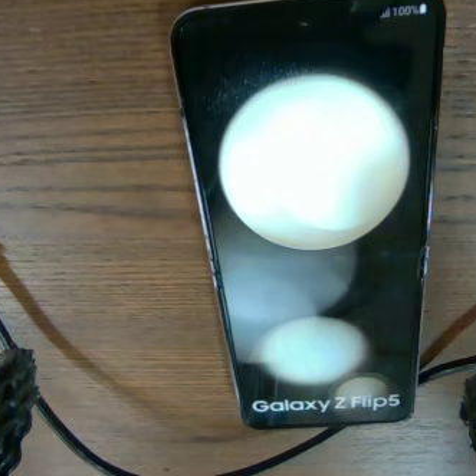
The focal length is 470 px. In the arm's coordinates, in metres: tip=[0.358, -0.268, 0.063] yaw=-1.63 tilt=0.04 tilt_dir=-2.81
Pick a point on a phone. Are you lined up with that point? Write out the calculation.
Phone: at (308, 71)
Where the gripper would land: (254, 235)
Offset right in the image ≈ 0.014 m
Offset up in the image ≈ 0.051 m
Image right, in the arm's axes = (cos(yaw), sin(yaw)) = (cos(-1.63), sin(-1.63)) = (-0.059, -0.998)
Image up, in the arm's axes = (-sin(yaw), cos(yaw)) = (0.998, -0.059)
Move = offset right × image right + offset up × image up = 0.014 × (-0.059, -0.998) + 0.051 × (0.998, -0.059) = (0.050, -0.017) m
Target = tip + move = (0.358, -0.268) + (0.050, -0.017) = (0.408, -0.285) m
Distance to move = √(0.050² + (-0.017)²) = 0.053 m
Lined up (within 0.02 m)? 0.053 ≥ 0.02, so no
